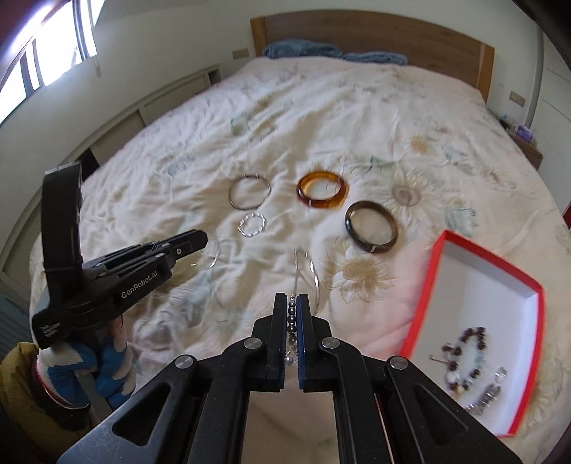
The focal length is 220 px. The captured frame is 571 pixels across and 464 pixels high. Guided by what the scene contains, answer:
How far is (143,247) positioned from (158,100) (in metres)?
1.68

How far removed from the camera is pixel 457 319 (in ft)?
0.61

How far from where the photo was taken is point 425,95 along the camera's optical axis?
674 mm

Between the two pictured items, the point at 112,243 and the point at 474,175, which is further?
the point at 474,175

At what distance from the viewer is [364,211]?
284 millimetres

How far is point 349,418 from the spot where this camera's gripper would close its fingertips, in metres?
0.09

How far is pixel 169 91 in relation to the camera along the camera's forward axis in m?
1.21

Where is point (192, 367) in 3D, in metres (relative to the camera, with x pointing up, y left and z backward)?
(-0.040, 0.032, -0.058)

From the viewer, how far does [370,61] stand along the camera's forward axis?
875 mm

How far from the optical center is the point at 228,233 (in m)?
0.30

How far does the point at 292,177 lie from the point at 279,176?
21 millimetres

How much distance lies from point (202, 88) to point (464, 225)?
6.929 feet

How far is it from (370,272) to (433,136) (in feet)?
1.43

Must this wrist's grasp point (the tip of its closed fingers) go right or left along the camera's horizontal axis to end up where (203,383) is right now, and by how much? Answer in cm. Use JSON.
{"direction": "left", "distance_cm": 2.9}

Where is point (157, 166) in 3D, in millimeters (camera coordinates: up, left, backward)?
(184, 317, -432)

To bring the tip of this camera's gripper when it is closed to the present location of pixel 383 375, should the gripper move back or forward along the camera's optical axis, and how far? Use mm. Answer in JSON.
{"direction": "back", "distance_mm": 70}

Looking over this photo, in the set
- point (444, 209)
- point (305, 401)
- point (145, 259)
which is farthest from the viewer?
point (444, 209)

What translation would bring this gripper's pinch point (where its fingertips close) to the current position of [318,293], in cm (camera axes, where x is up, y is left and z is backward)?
(-1.9, -2.9, -10.7)

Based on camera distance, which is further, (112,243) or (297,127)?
(297,127)

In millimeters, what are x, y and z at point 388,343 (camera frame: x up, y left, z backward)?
(-101, -99, -190)

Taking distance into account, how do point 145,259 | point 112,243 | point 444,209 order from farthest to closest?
point 112,243 → point 444,209 → point 145,259

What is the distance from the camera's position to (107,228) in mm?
330

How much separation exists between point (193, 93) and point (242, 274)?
1.93 m

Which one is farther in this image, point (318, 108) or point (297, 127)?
point (318, 108)

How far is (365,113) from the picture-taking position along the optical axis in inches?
19.50

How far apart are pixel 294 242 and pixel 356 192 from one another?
0.402 ft

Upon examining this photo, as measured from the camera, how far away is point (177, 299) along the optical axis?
0.799 feet
